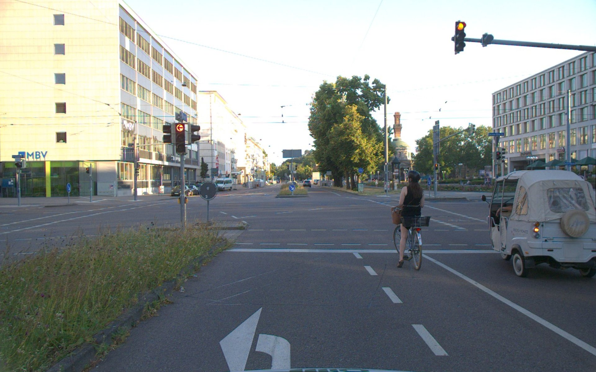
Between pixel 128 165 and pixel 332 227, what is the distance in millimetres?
52682

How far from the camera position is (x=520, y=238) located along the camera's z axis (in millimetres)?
8506

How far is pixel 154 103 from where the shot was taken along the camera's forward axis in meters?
74.9

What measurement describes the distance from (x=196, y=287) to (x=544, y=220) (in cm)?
552

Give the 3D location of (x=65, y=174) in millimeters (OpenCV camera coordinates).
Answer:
(-26012, -943, 54948)

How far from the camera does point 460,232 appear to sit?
1607 centimetres

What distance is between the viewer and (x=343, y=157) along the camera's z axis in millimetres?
66825

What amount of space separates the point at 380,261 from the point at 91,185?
54542 millimetres

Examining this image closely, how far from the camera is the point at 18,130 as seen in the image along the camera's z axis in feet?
195

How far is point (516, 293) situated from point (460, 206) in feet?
68.4

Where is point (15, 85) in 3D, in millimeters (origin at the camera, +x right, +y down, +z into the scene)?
(-33964, -11036, 59185)

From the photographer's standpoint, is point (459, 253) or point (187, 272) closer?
point (187, 272)

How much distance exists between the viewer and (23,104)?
59313mm

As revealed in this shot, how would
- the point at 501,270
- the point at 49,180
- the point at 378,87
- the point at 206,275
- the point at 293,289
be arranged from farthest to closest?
the point at 378,87, the point at 49,180, the point at 501,270, the point at 206,275, the point at 293,289

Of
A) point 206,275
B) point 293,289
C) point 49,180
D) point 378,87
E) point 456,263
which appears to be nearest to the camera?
point 293,289

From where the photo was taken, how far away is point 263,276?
8.26 meters

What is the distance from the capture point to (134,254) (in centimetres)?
825

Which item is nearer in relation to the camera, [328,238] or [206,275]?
[206,275]

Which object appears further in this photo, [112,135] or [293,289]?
[112,135]

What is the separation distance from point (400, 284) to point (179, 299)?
3.29 meters

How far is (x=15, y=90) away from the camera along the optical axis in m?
59.2

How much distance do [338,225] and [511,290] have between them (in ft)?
36.5

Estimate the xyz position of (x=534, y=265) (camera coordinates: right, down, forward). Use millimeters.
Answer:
(3807, 1298, 8255)
